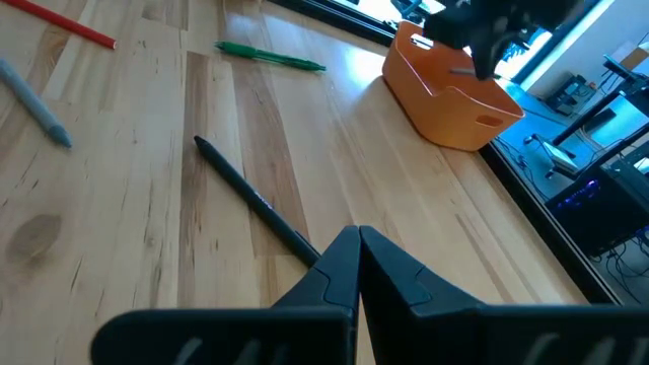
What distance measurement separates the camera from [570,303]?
33.3 cm

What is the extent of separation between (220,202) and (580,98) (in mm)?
5974

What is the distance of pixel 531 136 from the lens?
3.591 metres

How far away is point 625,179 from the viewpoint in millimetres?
2284

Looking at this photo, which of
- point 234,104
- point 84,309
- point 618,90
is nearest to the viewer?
point 84,309

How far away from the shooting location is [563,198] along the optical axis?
252.0 cm

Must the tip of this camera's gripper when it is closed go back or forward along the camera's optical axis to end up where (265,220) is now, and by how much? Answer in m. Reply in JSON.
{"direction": "forward", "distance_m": 0.118}

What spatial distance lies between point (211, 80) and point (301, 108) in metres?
0.092

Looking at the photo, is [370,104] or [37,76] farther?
[370,104]

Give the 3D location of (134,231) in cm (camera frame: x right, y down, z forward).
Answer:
(-11.0, 2.7, 18.3)

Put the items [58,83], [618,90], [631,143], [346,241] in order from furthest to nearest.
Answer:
[618,90], [631,143], [58,83], [346,241]

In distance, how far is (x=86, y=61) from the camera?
0.253 m

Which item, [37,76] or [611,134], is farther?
[611,134]

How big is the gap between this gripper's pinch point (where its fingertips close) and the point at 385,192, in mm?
212

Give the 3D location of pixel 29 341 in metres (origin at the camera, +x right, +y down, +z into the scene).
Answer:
(-0.124, 0.065, 0.135)

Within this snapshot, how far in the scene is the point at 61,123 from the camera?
8.18 inches

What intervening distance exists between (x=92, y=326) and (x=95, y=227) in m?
0.054

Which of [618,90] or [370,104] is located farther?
[618,90]

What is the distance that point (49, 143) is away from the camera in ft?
0.639

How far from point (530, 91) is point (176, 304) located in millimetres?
5905

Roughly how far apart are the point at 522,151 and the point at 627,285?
1457 mm

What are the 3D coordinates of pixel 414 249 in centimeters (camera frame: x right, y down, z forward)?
(7.1, 5.6, 28.1)

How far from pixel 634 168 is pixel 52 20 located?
3397 mm

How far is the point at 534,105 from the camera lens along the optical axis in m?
4.633

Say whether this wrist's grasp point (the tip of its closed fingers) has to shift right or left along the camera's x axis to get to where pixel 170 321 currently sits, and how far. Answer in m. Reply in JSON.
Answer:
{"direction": "left", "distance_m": 0.028}

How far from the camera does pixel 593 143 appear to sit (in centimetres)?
361.7

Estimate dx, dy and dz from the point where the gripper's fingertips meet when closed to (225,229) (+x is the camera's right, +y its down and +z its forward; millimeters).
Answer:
(-78, 11, 102)
